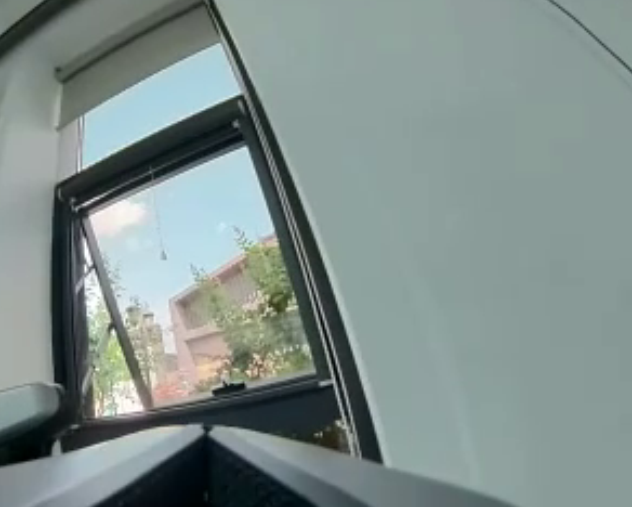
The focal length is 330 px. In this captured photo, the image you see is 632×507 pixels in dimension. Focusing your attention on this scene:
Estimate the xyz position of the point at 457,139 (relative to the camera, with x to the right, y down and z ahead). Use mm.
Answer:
(229, -177, 521)

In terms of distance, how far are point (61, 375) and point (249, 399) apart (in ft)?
1.71

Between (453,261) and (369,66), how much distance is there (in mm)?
388

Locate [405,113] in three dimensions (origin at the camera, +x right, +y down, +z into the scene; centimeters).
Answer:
(15.6, -22.9, 54.6)

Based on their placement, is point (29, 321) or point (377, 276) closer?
point (377, 276)

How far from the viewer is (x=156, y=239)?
946mm

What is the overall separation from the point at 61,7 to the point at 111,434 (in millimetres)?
1645

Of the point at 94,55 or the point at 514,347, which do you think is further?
the point at 94,55

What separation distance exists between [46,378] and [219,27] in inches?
49.23

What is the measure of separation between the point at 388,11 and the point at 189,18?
2.745ft

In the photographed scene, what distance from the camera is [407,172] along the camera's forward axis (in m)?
0.51

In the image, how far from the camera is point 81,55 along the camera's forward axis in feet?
3.36

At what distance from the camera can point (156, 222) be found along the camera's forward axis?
0.96m

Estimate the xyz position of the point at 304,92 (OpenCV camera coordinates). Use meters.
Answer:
(-0.011, -0.295, 0.582)

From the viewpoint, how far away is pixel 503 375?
40.1 centimetres

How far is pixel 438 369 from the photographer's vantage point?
41.0cm

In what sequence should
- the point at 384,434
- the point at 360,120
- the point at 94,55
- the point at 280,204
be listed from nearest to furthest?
1. the point at 384,434
2. the point at 360,120
3. the point at 280,204
4. the point at 94,55

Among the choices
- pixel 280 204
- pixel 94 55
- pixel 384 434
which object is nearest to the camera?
pixel 384 434

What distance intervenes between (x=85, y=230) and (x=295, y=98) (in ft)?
2.80

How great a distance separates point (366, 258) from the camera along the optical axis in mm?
466

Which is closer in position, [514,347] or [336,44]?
[514,347]

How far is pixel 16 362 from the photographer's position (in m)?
0.53

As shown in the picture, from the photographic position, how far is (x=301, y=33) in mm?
648
